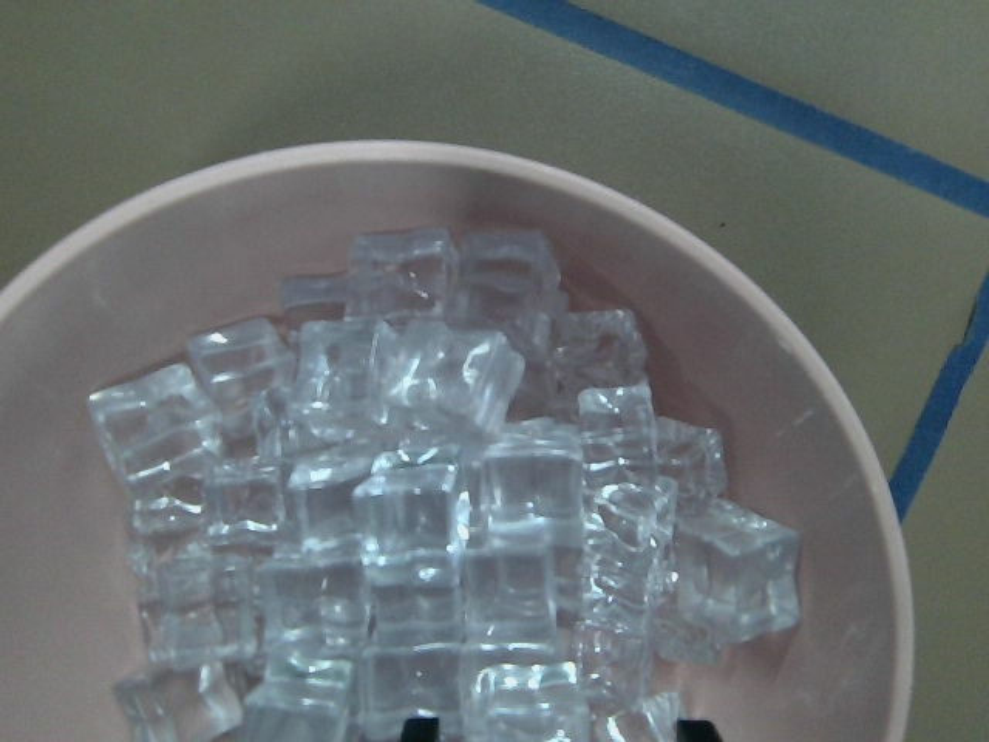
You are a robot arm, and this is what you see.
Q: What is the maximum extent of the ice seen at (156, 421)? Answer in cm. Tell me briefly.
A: Approximately 4.1 cm.
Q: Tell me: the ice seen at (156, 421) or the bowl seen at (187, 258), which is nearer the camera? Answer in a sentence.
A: The nearer one is the bowl.
